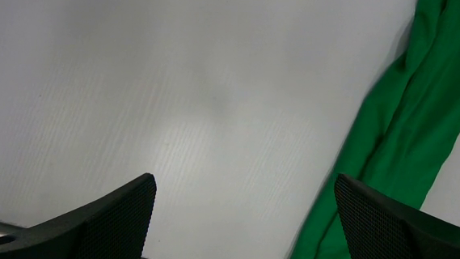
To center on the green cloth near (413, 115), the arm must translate right.
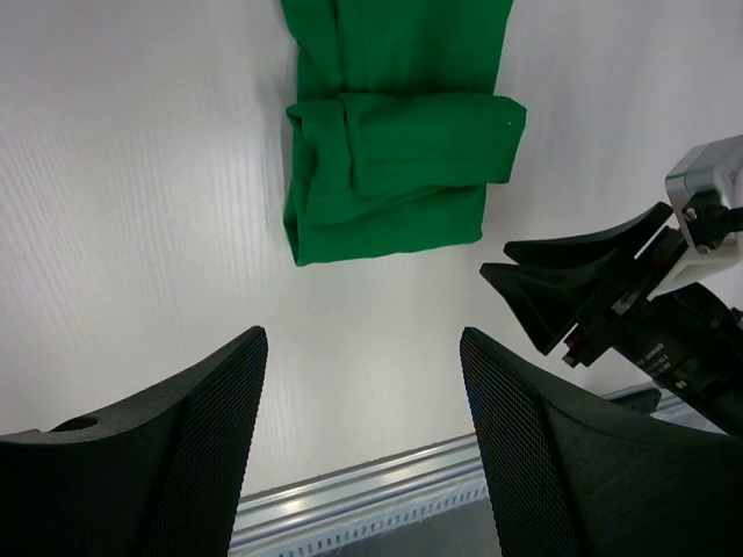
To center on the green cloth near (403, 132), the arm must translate right.
